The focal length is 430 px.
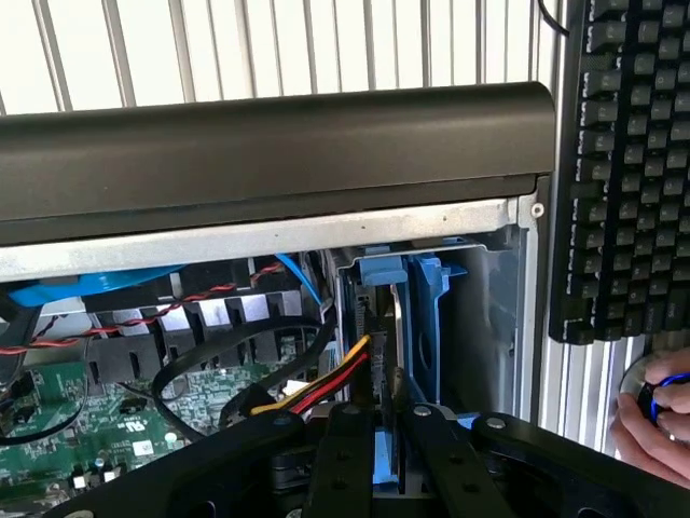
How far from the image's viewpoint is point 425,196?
14.1cm

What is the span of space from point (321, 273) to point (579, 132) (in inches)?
8.57

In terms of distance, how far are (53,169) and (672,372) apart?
17.83 inches

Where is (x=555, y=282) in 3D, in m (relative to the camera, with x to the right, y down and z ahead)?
(0.165, 0.015, 0.330)

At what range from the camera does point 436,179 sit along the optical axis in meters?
0.14

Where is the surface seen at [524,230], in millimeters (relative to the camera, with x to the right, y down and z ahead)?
(65, -12, 152)

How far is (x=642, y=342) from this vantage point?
0.38m

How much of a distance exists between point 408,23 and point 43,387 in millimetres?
360

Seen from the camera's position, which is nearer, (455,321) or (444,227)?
(444,227)

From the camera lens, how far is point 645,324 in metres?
0.33

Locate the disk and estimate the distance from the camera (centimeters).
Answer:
[375, 324], 17.0 centimeters

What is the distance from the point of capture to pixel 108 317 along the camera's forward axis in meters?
0.21

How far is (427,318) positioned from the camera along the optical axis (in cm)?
20.2

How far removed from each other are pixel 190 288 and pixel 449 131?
13.6 centimetres

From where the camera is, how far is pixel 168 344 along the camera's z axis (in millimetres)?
222

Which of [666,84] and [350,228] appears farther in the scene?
[666,84]

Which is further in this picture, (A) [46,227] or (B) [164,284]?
(B) [164,284]

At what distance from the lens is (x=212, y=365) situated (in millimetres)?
226

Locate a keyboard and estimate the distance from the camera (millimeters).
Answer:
[636,161], 291 millimeters
